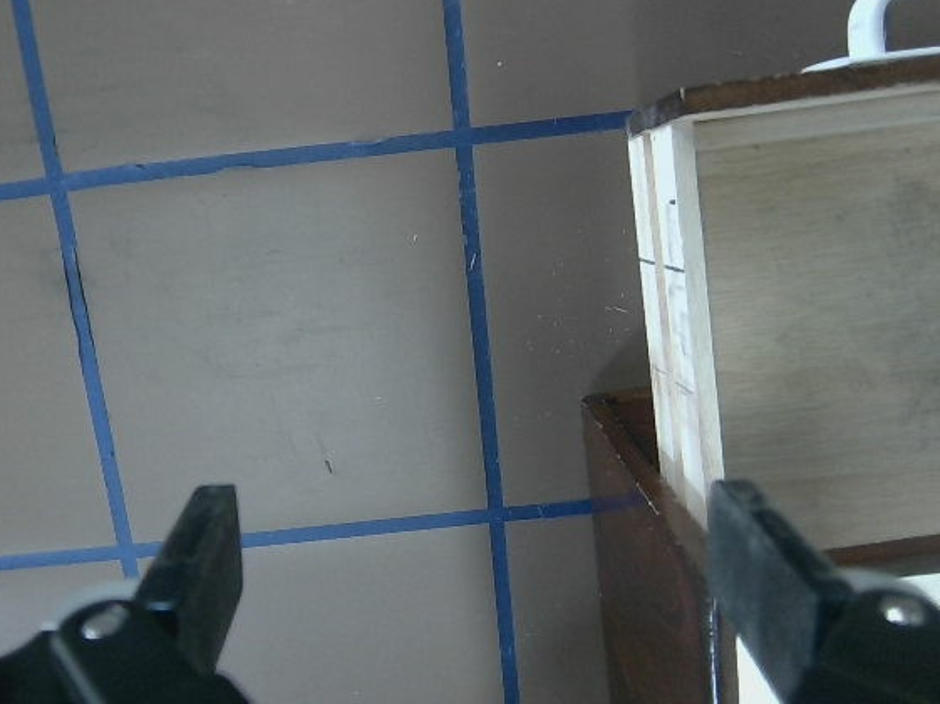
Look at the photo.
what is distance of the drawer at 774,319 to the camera 34.4 cm.
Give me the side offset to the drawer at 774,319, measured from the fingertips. Right 14.1 cm.
